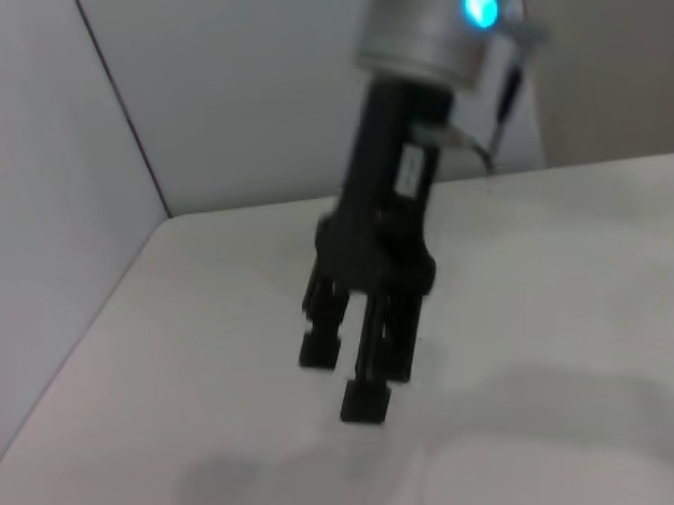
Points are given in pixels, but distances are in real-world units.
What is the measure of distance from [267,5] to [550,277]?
33.5 cm

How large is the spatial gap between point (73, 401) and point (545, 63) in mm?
1294

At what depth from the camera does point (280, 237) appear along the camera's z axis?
0.751 metres

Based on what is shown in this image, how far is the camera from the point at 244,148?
0.787 m

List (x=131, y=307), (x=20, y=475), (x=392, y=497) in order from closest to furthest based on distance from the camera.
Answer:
(x=392, y=497)
(x=20, y=475)
(x=131, y=307)

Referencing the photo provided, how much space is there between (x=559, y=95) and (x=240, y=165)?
3.528ft

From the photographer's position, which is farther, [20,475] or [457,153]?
[457,153]

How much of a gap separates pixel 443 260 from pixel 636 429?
0.224m

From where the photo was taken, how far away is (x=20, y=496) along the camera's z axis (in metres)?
0.557

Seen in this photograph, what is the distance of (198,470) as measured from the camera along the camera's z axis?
0.535 meters

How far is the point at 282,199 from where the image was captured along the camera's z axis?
0.817 meters

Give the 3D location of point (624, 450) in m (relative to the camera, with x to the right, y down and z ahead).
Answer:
(0.163, 0.112, 0.463)

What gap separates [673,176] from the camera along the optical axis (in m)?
0.670

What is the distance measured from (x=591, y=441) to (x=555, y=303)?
0.127 metres

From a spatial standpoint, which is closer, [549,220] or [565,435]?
[565,435]

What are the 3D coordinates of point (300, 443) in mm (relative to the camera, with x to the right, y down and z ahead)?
(-24, 125, 529)

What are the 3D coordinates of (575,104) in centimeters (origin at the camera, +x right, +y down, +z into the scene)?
(50.1, -31.1, 169.4)

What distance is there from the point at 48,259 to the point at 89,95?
16.0 centimetres

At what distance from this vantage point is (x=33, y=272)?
63.7 centimetres

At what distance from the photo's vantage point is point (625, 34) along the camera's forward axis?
1591 mm

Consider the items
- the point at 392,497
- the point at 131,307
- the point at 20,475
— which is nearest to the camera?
the point at 392,497

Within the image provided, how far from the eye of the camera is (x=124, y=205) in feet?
2.524
